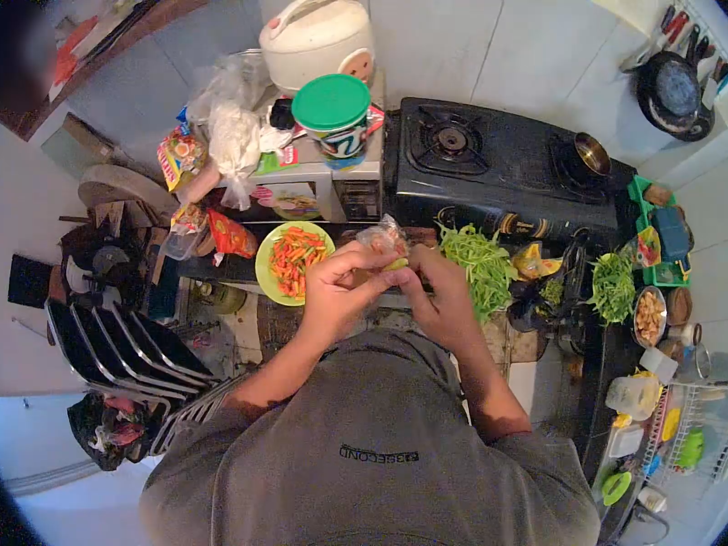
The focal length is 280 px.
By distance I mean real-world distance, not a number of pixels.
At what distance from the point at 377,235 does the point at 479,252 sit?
0.832 feet

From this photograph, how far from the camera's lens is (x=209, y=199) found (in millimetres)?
727

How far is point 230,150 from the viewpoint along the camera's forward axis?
17.22 inches

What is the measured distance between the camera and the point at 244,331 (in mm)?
1545

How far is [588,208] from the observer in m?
0.594

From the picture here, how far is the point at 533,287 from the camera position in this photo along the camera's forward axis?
0.673 meters

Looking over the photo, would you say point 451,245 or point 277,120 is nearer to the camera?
point 277,120

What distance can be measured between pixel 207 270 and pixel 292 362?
1.229m

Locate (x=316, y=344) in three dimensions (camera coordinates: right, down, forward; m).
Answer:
(-0.054, 0.082, 0.311)

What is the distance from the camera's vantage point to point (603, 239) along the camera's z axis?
62.5 cm

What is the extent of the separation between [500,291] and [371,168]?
1.327 feet

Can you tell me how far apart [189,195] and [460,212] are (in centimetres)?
62.8

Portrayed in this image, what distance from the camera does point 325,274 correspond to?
29.0 centimetres

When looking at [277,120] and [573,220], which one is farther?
[573,220]

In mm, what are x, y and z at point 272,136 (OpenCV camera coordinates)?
(-180, -261, 475)

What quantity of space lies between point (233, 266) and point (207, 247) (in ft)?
2.054

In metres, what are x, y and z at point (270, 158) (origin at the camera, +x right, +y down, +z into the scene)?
(-0.184, -0.221, 0.494)

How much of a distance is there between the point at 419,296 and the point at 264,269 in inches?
20.96

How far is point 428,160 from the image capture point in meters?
0.662

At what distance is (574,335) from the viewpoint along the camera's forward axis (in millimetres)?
1124
